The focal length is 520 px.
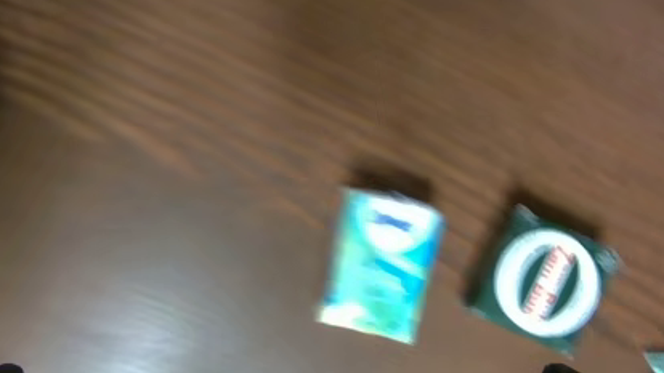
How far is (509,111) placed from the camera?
31.9 centimetres

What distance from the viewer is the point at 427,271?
314 millimetres

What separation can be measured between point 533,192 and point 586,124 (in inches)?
2.01

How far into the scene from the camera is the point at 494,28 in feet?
1.042

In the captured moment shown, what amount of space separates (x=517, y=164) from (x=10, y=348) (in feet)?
1.049

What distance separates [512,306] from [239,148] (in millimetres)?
176

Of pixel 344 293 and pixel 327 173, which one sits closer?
pixel 344 293

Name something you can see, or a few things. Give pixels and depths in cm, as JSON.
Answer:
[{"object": "dark square packet", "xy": [544, 277], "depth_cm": 29.6}, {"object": "small teal packet", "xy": [382, 261], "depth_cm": 28.0}]

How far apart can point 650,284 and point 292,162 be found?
0.228 meters

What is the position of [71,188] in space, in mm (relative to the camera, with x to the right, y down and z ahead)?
(-152, 1, 289)

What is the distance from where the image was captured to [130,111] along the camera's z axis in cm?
29.3

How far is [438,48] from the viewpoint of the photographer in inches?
12.36

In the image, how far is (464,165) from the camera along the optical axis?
31.6 cm

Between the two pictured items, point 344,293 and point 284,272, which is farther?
point 284,272

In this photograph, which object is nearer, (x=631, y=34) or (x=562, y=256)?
(x=562, y=256)

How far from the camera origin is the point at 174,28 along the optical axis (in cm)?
29.6

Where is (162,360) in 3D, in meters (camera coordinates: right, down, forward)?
(-0.101, 0.104, 0.296)

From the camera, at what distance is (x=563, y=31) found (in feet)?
1.058
